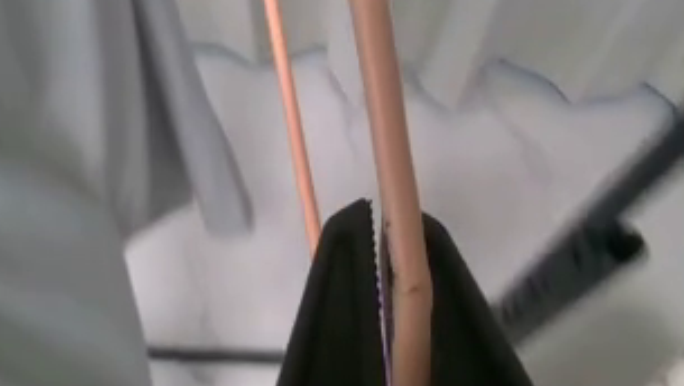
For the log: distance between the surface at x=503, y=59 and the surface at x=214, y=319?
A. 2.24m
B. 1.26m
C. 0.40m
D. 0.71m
D

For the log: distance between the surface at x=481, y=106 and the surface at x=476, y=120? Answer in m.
0.03m

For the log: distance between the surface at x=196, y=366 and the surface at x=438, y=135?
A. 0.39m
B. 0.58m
B

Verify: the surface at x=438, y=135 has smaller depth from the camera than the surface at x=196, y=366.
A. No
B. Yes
A

